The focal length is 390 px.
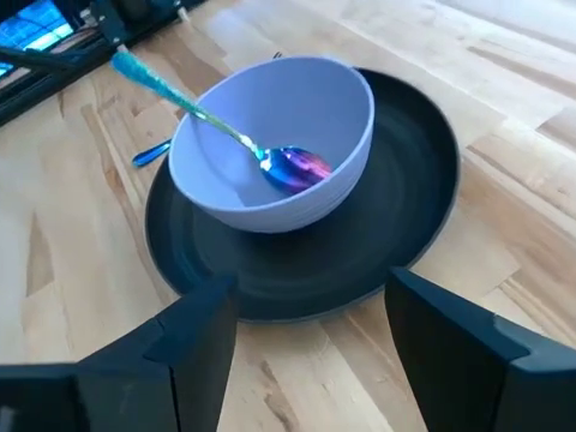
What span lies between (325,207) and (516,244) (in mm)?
134

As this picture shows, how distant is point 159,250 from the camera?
0.31 m

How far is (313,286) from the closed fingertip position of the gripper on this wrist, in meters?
0.18

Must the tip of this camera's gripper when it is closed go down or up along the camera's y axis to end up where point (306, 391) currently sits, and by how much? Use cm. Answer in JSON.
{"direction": "down", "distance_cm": 9.4}

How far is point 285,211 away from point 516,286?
0.515 ft

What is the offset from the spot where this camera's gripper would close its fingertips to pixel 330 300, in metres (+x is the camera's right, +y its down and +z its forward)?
(0.020, 0.038, 0.157)

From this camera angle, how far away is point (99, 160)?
46.4 cm

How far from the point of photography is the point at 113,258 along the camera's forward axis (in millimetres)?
365

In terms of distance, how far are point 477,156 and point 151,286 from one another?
29.0 centimetres

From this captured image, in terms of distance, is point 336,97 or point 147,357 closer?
point 147,357

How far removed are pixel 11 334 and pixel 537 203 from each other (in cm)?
44.9

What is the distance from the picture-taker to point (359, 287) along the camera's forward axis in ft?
0.88

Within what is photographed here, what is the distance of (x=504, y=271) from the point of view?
260 millimetres

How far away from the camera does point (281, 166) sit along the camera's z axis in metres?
0.32

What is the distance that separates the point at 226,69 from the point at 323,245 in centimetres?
30.9

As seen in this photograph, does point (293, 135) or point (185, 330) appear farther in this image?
point (293, 135)

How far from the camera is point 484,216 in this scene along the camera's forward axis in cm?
28.5

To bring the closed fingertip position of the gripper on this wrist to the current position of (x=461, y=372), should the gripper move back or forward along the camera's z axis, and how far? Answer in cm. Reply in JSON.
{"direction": "back", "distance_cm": 3.9}

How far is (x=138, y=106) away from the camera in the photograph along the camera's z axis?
20.00 inches

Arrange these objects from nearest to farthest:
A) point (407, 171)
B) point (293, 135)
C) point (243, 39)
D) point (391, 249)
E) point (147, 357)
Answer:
point (147, 357)
point (391, 249)
point (407, 171)
point (293, 135)
point (243, 39)

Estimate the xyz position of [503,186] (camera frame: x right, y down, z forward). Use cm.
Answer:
(16.1, -2.2, 29.4)

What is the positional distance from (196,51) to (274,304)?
416mm

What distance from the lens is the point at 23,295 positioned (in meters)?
0.37

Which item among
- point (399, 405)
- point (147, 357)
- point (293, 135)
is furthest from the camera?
point (293, 135)

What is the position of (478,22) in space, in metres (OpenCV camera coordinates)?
(0.199, -0.203, 0.410)

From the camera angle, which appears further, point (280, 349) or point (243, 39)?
point (243, 39)

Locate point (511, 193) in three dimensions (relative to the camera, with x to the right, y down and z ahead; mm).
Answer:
(164, -16, 289)
